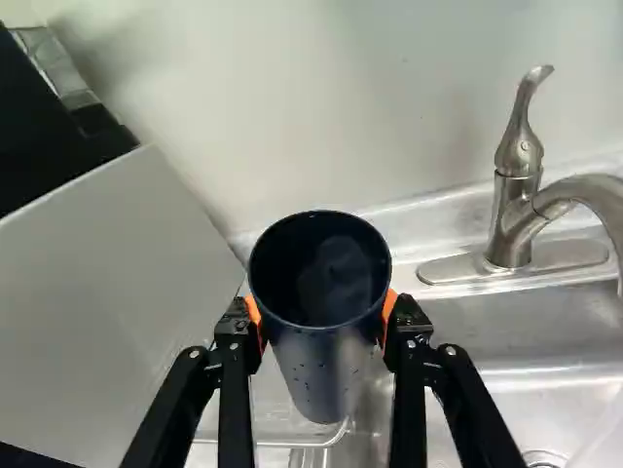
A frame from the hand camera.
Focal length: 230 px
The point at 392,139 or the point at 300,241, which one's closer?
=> the point at 300,241
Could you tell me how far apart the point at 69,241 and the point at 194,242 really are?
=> approximately 16.5 centimeters
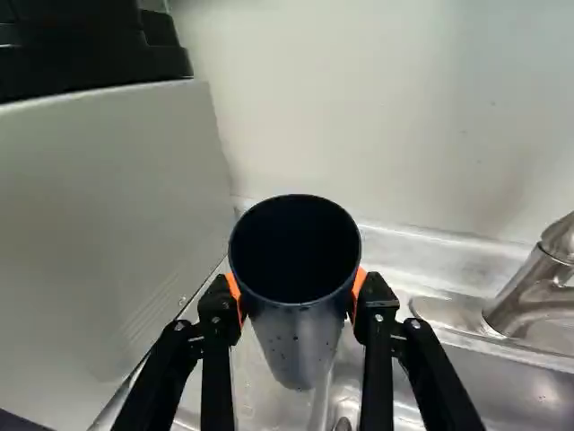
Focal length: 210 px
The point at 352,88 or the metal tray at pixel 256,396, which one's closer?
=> the metal tray at pixel 256,396
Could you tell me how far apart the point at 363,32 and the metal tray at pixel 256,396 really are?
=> approximately 48.0 centimeters
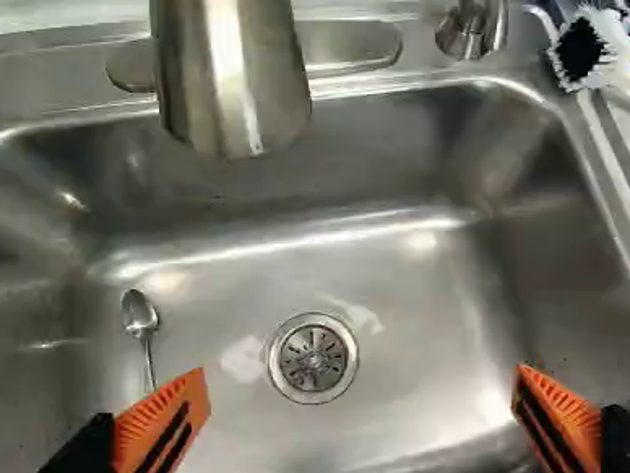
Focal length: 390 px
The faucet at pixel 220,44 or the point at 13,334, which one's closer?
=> the faucet at pixel 220,44
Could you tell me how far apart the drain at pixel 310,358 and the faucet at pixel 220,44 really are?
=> approximately 40.4 centimeters
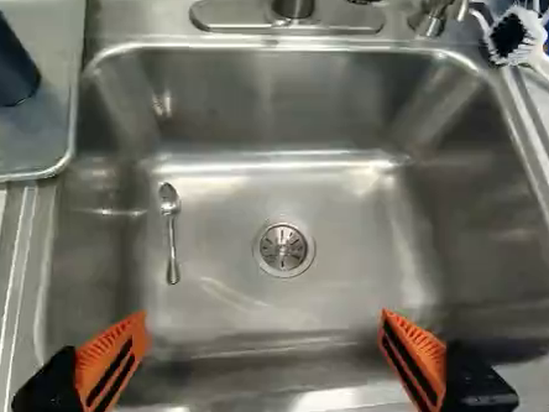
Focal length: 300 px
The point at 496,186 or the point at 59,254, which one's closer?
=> the point at 59,254
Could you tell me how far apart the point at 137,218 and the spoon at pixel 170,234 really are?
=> approximately 5.7 centimeters
